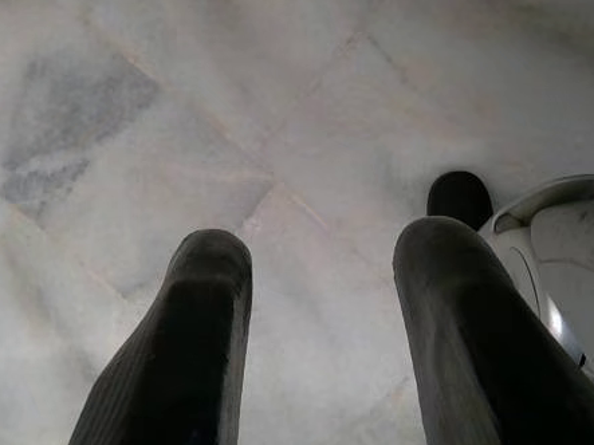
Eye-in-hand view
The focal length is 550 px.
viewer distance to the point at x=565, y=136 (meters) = 0.595
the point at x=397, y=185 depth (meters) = 0.623
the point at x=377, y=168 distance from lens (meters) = 0.625
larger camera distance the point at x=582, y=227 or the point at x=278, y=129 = point at x=278, y=129
